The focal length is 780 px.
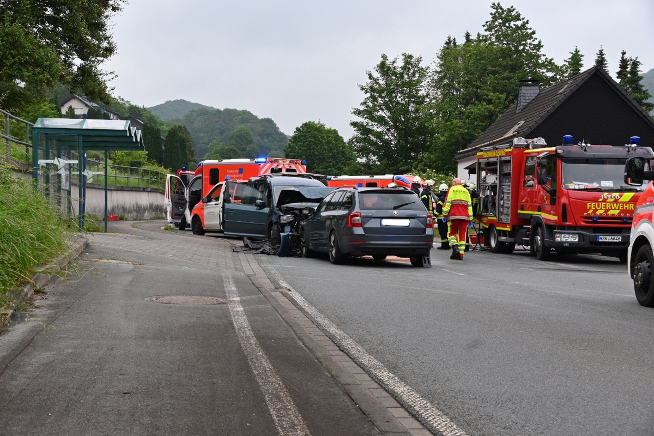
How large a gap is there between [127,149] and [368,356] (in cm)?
1668

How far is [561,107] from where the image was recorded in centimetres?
4103

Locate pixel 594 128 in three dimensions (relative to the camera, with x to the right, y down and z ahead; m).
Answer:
(14.19, -4.76, 41.47)

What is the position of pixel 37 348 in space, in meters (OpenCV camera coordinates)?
(-2.26, 1.02, 6.11)

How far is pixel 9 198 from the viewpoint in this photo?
1018 centimetres

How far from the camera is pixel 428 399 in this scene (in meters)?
5.17

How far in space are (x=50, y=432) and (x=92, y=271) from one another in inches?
299

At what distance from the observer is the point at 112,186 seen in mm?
37156

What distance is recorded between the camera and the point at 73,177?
22.4m

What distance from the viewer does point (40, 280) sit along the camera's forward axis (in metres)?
9.31

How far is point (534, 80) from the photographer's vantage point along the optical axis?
56.4 m

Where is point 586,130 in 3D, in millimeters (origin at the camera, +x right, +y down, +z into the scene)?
(13748, -4631, 41344)

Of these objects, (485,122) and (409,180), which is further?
(485,122)

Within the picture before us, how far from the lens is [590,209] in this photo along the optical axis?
17.4 m

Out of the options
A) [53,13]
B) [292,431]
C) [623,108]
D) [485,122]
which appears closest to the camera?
[292,431]

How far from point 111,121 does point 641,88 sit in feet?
190

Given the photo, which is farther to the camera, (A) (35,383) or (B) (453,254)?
(B) (453,254)

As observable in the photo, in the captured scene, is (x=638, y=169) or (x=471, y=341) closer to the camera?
(x=471, y=341)

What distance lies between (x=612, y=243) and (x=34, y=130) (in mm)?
13057

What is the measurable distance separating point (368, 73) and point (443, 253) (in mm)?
59016

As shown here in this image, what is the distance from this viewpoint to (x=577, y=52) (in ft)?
203

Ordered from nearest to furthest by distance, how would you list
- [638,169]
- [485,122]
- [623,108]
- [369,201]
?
[638,169] < [369,201] < [623,108] < [485,122]

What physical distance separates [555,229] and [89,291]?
38.2ft
